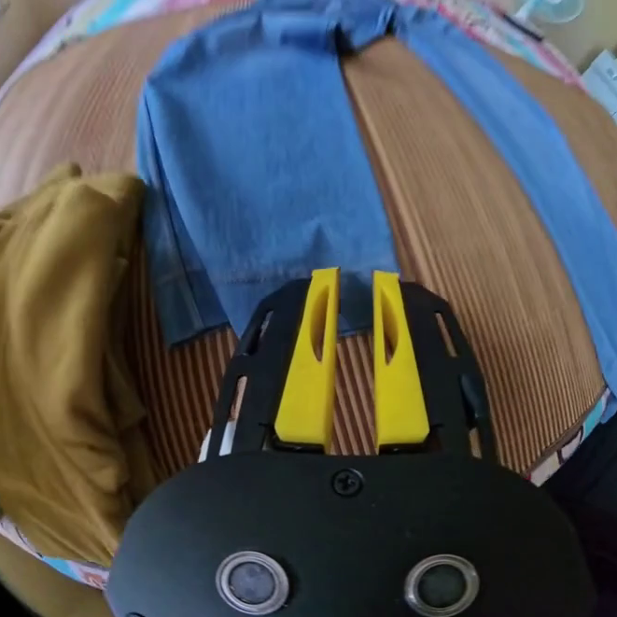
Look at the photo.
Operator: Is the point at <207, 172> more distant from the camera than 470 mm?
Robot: no
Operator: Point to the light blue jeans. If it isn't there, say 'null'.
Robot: <262, 138>
